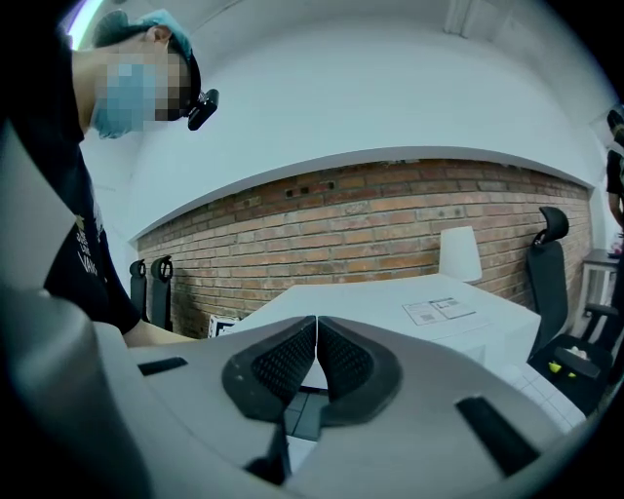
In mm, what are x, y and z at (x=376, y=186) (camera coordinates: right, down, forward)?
(258, -244, 555)

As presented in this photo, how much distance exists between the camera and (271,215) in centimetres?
67.6

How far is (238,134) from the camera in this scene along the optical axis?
56.5 centimetres

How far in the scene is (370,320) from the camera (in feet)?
0.61

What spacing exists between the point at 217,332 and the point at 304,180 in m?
0.64

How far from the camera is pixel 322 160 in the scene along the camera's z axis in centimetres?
49.3

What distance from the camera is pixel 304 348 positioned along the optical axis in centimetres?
8.6

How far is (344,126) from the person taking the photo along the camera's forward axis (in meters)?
0.45

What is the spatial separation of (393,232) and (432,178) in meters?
0.30

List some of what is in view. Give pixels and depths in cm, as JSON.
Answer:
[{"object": "microwave", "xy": [410, 317], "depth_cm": 17.1}]

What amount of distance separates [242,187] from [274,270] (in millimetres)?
424

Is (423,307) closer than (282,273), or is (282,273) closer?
(423,307)

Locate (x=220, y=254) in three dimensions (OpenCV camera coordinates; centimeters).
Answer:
(-53.7, 5.3, 76.4)

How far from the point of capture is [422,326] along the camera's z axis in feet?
0.46

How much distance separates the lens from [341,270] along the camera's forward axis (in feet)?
1.95

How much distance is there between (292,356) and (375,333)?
5.2 cm

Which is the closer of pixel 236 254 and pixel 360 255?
pixel 360 255
